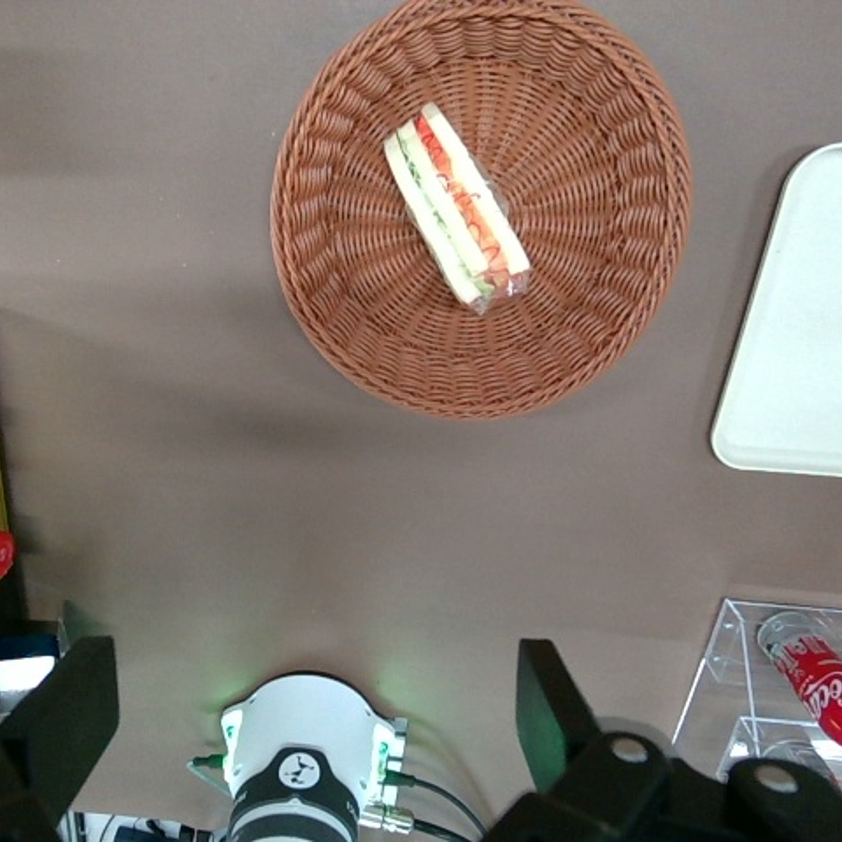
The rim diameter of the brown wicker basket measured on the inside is 0.274 metres.
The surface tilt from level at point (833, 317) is 1 degree.
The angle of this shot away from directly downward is 23 degrees.
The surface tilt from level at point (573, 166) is 5 degrees.
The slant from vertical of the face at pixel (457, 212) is 47 degrees.
